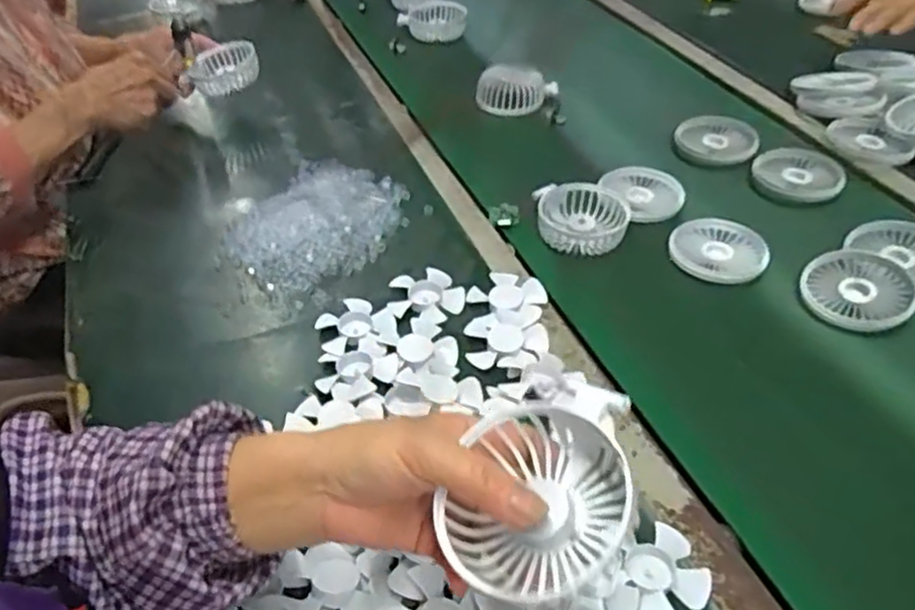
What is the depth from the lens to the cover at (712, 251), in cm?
67.7
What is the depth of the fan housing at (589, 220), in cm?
71.2
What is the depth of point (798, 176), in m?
0.749
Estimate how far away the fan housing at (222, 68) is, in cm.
90.9
